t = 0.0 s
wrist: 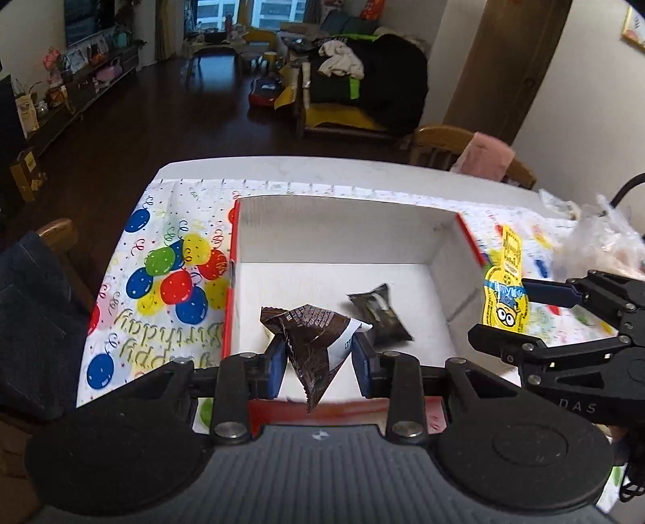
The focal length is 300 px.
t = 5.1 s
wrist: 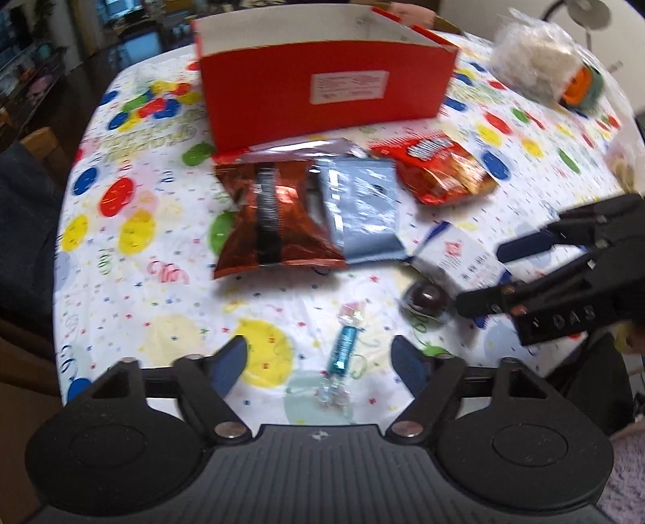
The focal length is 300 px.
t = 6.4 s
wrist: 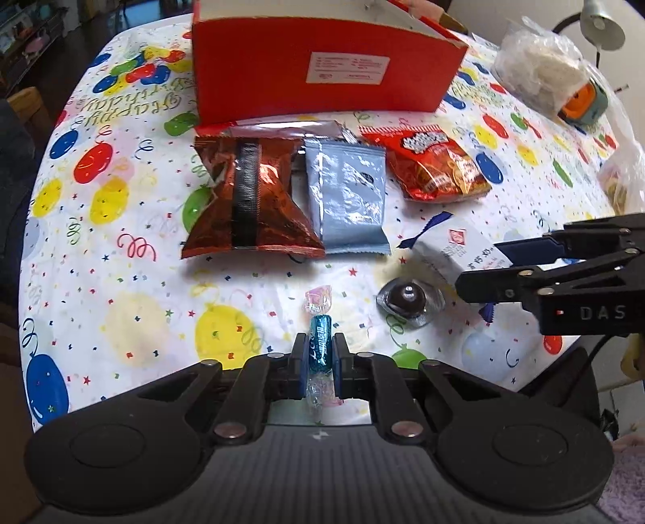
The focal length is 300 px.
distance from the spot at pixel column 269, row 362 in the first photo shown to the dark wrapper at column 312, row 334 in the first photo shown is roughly 3.4 centimetres
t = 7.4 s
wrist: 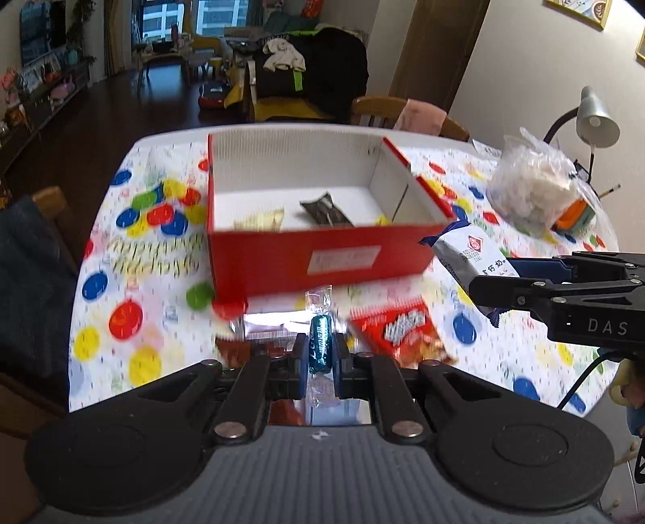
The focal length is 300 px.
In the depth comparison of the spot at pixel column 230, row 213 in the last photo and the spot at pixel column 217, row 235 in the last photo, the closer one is the spot at pixel column 217, row 235 in the last photo.
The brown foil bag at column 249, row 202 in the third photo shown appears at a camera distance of 16.5 centimetres.
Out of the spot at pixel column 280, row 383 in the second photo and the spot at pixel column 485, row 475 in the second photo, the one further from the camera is the spot at pixel column 280, row 383 in the second photo.
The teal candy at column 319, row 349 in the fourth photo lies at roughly 13.4 centimetres from the camera.
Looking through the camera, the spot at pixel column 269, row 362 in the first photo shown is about 10.4 centimetres away.
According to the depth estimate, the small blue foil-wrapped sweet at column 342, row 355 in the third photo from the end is 18.1 centimetres from the camera.
